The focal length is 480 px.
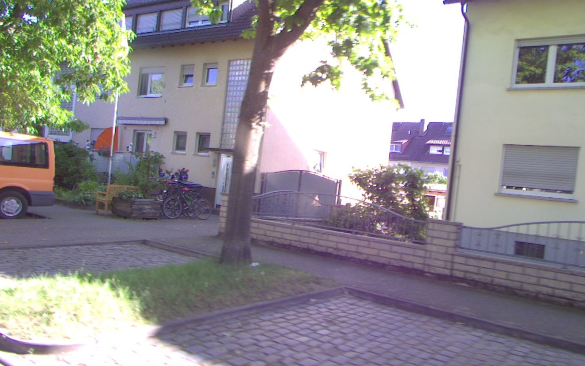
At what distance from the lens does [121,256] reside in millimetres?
9021

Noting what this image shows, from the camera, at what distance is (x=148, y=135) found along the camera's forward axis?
2323 cm

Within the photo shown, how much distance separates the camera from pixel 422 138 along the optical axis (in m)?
59.9

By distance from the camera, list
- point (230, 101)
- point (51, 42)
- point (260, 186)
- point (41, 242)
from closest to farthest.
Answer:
point (41, 242) → point (51, 42) → point (260, 186) → point (230, 101)

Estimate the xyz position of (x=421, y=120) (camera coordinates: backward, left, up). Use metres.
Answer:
(-59.90, -16.45, 7.64)

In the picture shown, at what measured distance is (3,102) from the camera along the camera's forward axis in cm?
1376

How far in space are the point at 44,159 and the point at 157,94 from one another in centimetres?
1073

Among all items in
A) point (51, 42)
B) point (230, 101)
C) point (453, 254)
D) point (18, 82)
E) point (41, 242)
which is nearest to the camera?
point (453, 254)

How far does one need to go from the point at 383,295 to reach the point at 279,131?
12.8 meters

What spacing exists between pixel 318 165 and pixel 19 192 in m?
12.3

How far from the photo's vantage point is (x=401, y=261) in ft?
29.4

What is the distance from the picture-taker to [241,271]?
22.5ft

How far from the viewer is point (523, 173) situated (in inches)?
482

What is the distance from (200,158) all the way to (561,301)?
52.1 feet

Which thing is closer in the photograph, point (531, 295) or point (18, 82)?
point (531, 295)

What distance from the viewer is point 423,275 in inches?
340

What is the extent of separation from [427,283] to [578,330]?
2.80 meters

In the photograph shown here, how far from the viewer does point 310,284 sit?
23.2 feet

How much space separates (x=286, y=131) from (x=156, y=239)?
9.39m

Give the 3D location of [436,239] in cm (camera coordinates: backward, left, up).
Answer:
(-849, -265, -99)

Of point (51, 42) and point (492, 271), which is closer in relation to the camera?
point (492, 271)

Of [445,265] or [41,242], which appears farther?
[41,242]

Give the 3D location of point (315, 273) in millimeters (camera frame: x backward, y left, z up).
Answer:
(-8223, -410, -1494)
